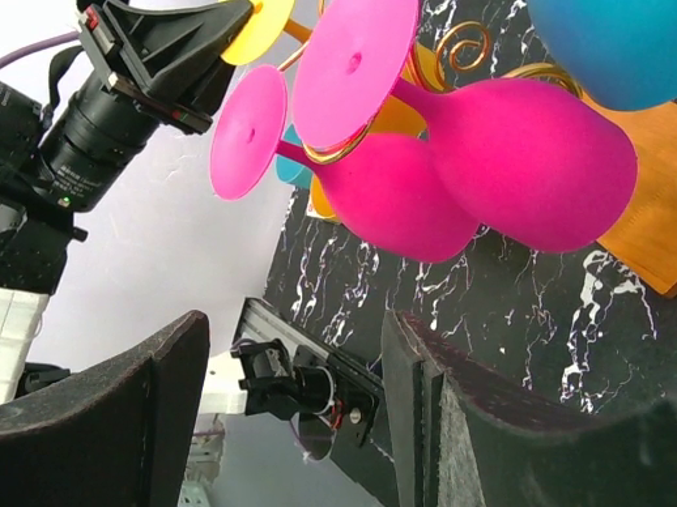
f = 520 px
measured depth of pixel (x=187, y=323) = 12.3 centimetres
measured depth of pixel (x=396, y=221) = 32.1 centimetres
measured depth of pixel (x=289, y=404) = 64.0 centimetres
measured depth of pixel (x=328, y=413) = 69.7 centimetres
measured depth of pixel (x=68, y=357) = 81.1 centimetres
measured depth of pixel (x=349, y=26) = 21.1 centimetres
